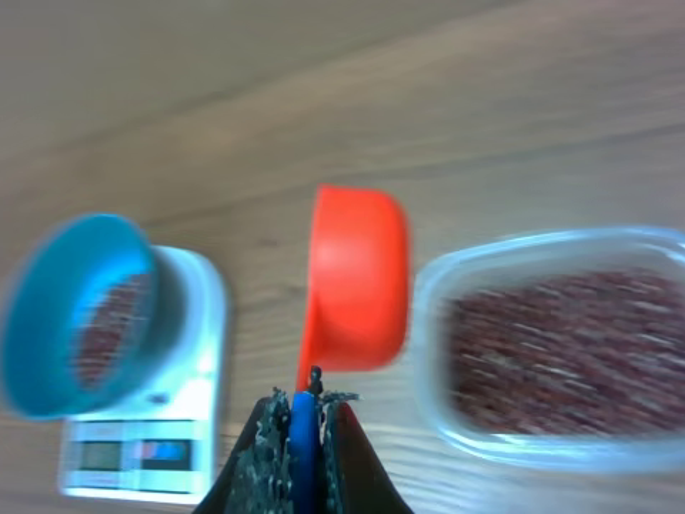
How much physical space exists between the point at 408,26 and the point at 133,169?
1.191ft

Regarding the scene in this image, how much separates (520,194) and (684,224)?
0.340ft

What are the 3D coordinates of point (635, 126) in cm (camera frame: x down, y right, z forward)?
(-9.6, 21.4, 34.8)

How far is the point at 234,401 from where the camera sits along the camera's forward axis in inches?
15.21

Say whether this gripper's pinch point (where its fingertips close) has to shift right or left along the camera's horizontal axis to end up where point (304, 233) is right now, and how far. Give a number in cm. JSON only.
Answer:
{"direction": "left", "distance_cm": 3.0}

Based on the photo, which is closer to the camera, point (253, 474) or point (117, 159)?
point (253, 474)

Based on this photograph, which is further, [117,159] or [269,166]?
[117,159]

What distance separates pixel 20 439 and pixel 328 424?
1.754ft

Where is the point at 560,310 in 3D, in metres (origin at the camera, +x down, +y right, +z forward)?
(0.033, 0.132, 0.289)

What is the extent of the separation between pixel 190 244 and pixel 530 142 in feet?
1.09

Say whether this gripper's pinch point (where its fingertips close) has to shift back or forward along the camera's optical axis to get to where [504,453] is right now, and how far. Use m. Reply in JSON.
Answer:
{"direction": "forward", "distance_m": 0.166}

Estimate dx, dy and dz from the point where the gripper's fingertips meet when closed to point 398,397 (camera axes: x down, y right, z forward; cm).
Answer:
(6.7, 4.5, 24.2)

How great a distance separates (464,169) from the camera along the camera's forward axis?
38.7 cm

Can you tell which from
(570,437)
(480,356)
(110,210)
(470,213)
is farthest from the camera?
(110,210)

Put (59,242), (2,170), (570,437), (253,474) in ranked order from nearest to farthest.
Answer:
(253,474)
(570,437)
(59,242)
(2,170)

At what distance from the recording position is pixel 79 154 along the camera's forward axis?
0.63 meters

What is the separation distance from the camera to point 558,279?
11.49 inches

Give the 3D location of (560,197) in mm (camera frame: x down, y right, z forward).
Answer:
(-44, 160, 348)

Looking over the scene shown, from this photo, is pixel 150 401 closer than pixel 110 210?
Yes

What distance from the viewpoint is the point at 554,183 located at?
13.94 inches

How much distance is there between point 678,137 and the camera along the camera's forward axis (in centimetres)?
33.3

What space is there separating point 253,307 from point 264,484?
363 millimetres

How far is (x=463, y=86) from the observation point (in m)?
0.42

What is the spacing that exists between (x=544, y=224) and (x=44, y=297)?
427 mm

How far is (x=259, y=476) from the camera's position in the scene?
62 mm

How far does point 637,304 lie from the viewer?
10.57 inches

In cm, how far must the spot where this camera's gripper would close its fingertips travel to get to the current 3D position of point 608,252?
22.7
